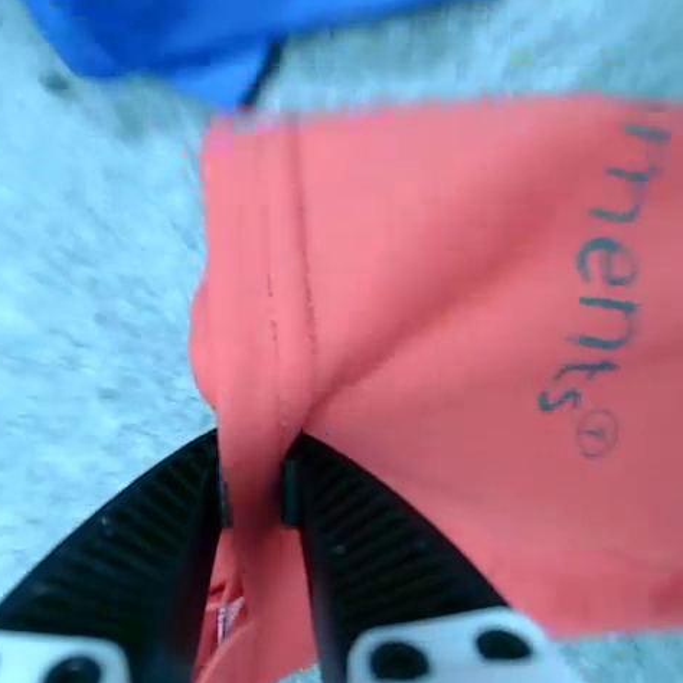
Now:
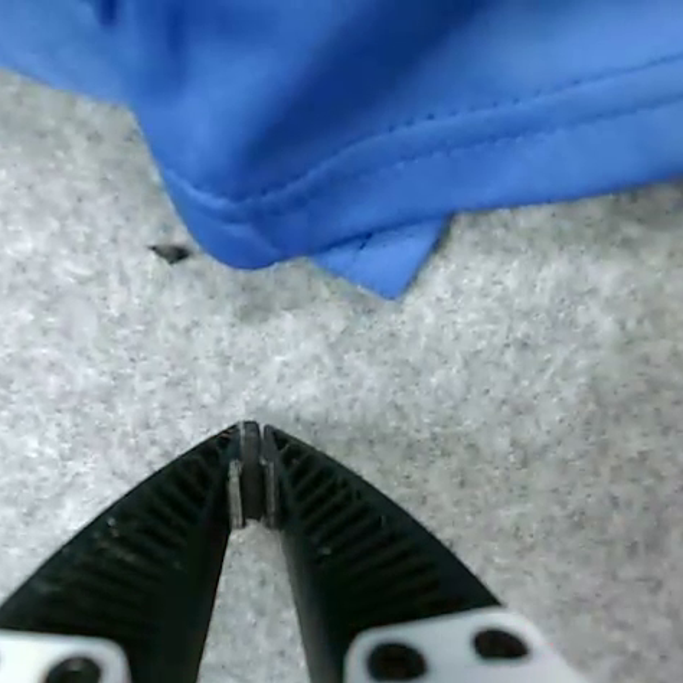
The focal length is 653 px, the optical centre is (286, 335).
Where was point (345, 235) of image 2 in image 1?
[183, 53]
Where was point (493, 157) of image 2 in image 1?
out of view
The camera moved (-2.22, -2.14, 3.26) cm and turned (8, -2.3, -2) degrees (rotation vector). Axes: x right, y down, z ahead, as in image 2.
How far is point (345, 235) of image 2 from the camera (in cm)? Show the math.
Match in image 1: (183, 53)
Lens distortion: small
Corrected for the turn = (183, 53) rotated by (-8, 2.3, 2) degrees = (222, 154)
Parallax in x = 222 - 345 = -123 px
Pixels from centre = 222 - 286 = -64 px
Depth = (focal length * move right - pixels from centre * move ahead) / parallax = (653 * (-2.22) - (-64) * 3.26) / (-123) = (-1449.66 - (-208.64)) / (-123) = -1241.02 / (-123) = 10.1 cm
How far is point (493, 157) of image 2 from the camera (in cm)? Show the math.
Match in image 1: out of view, so can't triangulate
Depth ~ 9.6 cm
